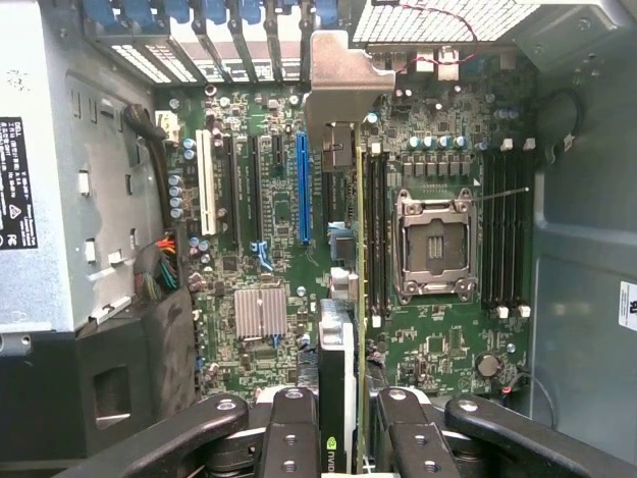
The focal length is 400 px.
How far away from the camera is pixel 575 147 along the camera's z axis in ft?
1.005

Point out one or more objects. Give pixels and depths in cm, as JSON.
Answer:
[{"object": "gpu", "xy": [339, 383], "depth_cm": 12.1}, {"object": "bare processor socket", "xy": [434, 246], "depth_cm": 35.6}]

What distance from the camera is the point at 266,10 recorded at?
22.4 centimetres

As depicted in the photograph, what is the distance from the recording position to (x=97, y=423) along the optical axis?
0.714ft

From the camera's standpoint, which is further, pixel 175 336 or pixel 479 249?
pixel 479 249

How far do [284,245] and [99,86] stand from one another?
180 mm

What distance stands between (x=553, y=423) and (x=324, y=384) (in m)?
0.318

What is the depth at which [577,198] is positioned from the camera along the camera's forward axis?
1.010ft

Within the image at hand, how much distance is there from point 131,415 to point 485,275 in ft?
0.981

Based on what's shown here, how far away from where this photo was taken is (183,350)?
30.5cm

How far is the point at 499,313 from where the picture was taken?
352mm

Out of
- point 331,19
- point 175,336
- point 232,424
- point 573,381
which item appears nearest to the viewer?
point 232,424

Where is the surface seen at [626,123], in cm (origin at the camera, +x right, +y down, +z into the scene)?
(19.8, -7.4, 25.5)

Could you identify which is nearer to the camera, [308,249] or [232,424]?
[232,424]

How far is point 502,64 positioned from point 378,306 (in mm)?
225

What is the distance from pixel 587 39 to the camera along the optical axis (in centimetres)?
24.2

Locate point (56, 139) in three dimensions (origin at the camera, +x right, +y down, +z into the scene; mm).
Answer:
(-131, -50, 199)

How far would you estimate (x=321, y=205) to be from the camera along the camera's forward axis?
1.140ft
